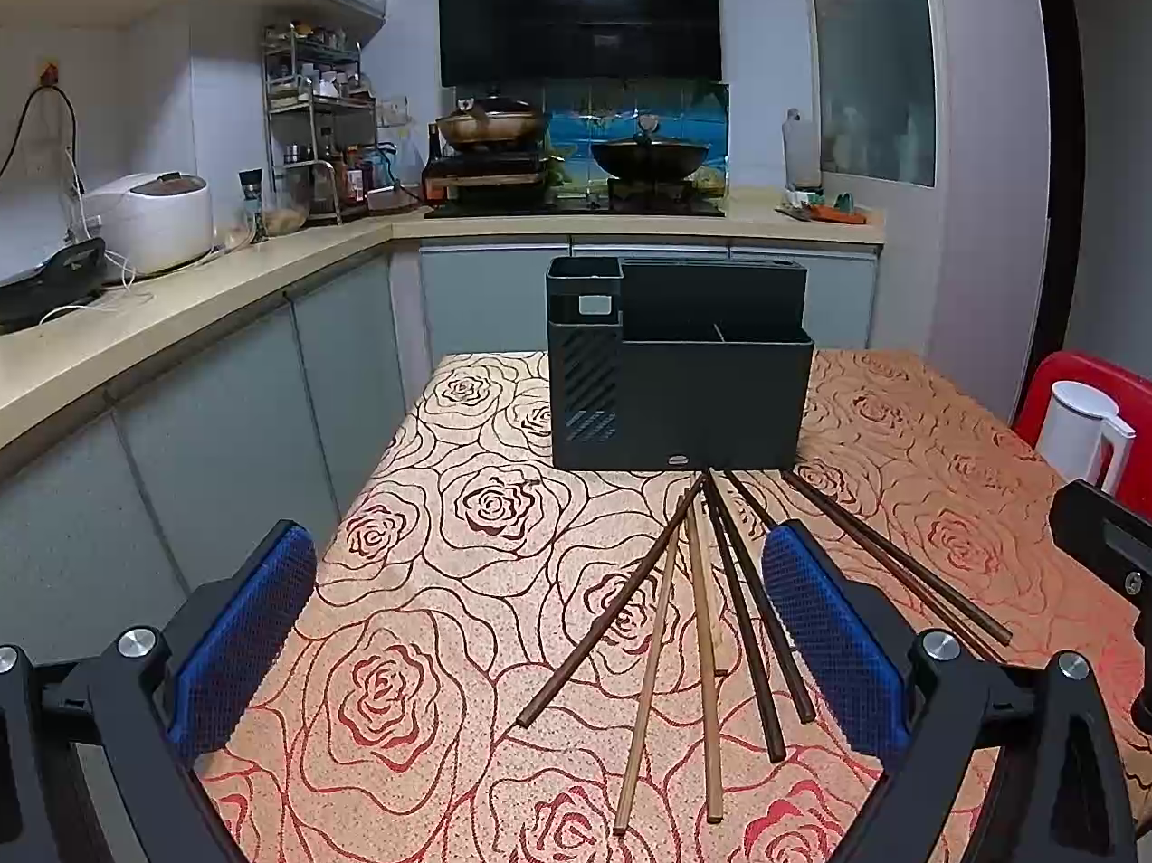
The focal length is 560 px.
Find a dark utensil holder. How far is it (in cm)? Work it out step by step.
Location: (679, 366)
Opposite edges: (680, 262), (680, 469)
Apparent span = 469 - 262 = 207 px
Physical span ≈ 16.7 cm
Distance from the camera = focal length × physical span / apparent span = 560 × 16.7 / 207 = 45.2 cm
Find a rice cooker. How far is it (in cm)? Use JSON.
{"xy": [156, 220], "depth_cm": 87.2}
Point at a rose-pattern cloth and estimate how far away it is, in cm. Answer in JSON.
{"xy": [377, 783], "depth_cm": 19.9}
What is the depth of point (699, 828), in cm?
17.2
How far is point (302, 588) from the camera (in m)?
0.100
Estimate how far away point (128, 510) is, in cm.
52.1
